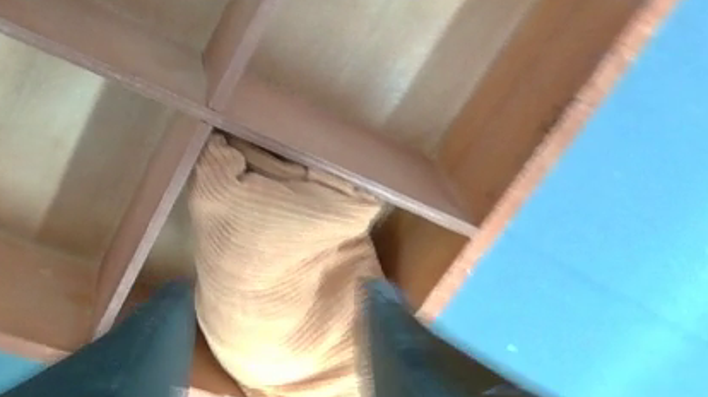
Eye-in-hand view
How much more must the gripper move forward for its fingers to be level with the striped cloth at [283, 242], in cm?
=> ~2.7 cm
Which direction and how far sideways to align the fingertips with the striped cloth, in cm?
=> right: 0.3 cm
